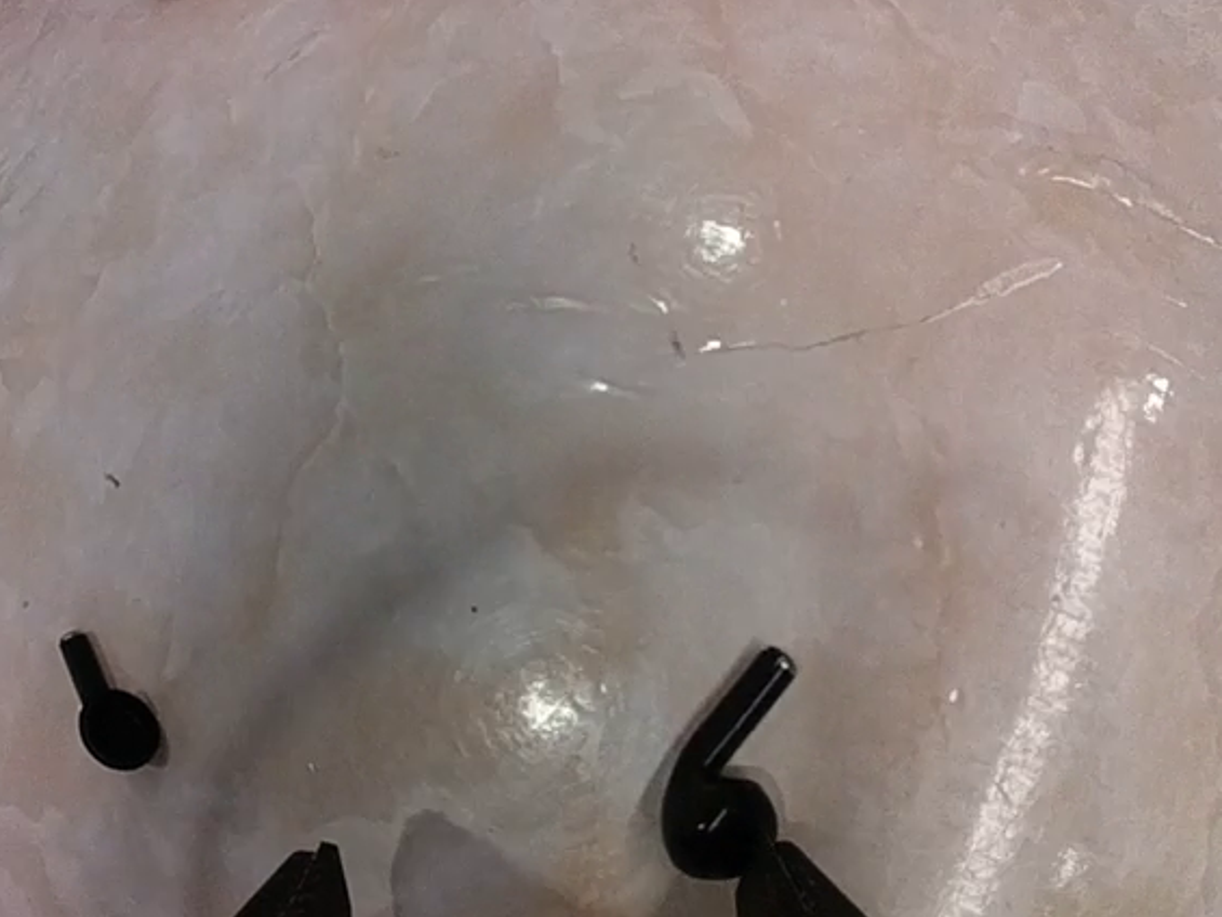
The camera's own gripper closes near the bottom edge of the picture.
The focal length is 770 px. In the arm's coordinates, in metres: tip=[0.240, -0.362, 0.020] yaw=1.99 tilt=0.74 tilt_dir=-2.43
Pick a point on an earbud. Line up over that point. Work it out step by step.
Earbud: at (719, 818)
Where the gripper would land: (562, 866)
Gap right in the picture ≈ 0.023 m
Gap up in the picture ≈ 0.008 m
Picture right, in the arm's axes = (cos(yaw), sin(yaw)) = (cos(1.99), sin(1.99)) = (-0.407, 0.913)
Picture up, in the arm's axes = (-sin(yaw), cos(yaw)) = (-0.913, -0.407)
Move = gap right · picture right + gap up · picture up = 0.023 · (-0.407, 0.913) + 0.008 · (-0.913, -0.407) = (-0.017, 0.018) m
Target = tip + move = (0.240, -0.362) + (-0.017, 0.018) = (0.223, -0.344) m
Length of the move = √((-0.017)² + 0.018²) = 0.025 m
Lined up already (within 0.02 m)? 0.025 ≥ 0.02, so no
